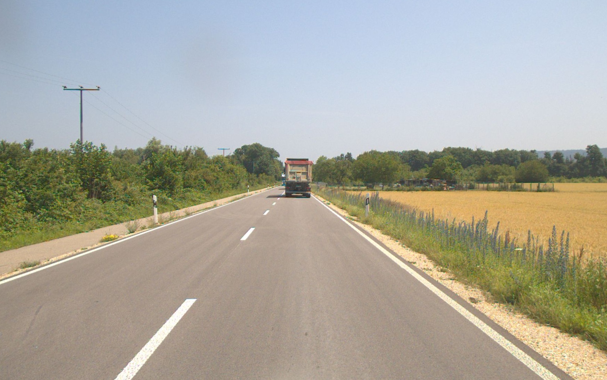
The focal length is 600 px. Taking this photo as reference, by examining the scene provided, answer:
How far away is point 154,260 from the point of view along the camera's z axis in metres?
12.2

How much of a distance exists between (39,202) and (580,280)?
21634mm

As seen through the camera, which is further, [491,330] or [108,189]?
[108,189]

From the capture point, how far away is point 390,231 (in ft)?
61.5

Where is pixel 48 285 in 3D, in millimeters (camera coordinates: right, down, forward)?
(-3988, 1420, 9471)

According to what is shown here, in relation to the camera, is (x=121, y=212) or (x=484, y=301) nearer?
(x=484, y=301)

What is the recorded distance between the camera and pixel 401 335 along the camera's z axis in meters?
6.14

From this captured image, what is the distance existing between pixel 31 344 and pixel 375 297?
4196 mm

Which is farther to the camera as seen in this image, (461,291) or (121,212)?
(121,212)

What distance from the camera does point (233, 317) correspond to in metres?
6.82

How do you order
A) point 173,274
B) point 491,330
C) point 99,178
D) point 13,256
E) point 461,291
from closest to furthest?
point 491,330 → point 461,291 → point 173,274 → point 13,256 → point 99,178

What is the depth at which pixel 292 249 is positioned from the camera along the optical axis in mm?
13868

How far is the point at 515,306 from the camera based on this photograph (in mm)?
7659

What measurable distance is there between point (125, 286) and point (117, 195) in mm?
25994

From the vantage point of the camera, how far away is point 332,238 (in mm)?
16215

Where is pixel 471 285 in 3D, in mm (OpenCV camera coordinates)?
(2658, 1438, 9479)

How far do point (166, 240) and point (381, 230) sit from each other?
6859 millimetres

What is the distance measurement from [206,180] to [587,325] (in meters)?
62.2

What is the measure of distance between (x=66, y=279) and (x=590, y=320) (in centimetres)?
788

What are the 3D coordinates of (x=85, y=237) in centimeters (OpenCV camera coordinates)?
(-767, 157, 2124)

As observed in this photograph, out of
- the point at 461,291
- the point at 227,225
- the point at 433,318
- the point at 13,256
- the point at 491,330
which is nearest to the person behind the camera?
the point at 491,330

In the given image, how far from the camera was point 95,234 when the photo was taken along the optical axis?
22.1 meters

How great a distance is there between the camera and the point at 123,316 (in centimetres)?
700
